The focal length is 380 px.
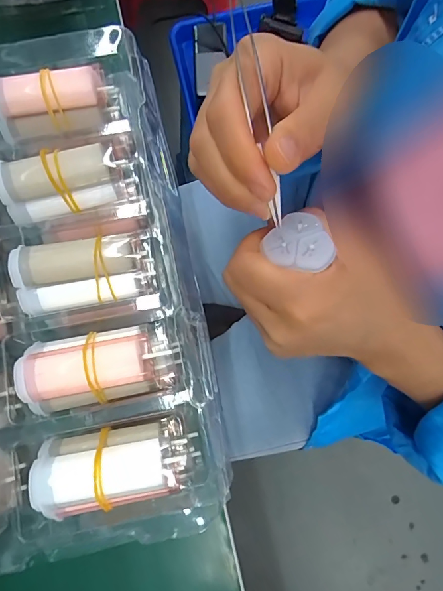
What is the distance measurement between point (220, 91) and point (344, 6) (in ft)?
0.628

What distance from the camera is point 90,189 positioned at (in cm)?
20.8

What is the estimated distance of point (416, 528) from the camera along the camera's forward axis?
2.633ft

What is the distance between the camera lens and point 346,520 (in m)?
0.817

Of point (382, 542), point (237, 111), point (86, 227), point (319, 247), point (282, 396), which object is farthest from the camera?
point (382, 542)

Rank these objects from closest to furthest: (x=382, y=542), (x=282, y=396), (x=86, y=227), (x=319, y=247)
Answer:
(x=319, y=247)
(x=86, y=227)
(x=282, y=396)
(x=382, y=542)

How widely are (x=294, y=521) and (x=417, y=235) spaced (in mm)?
768

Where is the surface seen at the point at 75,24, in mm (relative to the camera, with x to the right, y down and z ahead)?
(-118, -220, 312)

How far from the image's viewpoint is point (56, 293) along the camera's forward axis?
0.635 feet

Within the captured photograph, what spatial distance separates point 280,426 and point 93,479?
0.239 meters

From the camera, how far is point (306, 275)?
0.194 m

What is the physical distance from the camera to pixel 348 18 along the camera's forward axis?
28.8 cm

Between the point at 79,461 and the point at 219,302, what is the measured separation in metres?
0.332

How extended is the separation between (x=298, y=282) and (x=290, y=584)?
0.845 meters

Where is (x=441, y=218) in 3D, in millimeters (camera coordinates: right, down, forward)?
(137, -48, 242)

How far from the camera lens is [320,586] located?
0.777m

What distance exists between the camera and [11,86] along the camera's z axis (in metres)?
0.211

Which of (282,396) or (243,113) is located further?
(282,396)

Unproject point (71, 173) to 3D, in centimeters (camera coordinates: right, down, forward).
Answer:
(-8.0, -6.4, 20.1)

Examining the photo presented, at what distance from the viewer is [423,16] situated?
0.211 meters

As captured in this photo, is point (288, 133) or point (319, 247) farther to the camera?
point (319, 247)

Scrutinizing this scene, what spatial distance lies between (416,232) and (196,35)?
529 millimetres
